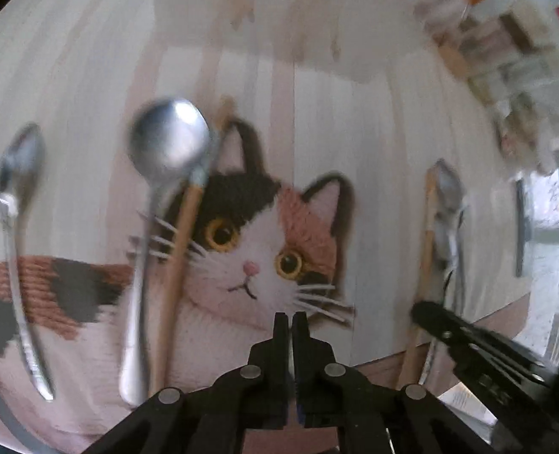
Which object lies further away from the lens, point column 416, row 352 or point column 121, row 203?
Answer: point column 416, row 352
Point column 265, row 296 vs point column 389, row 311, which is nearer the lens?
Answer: point column 265, row 296
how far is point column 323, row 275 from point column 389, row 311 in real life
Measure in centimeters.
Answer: 7.1
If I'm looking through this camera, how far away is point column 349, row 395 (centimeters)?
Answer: 6.0
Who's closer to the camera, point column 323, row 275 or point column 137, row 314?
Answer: point column 137, row 314
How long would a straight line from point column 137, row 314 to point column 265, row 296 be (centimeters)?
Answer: 7.6
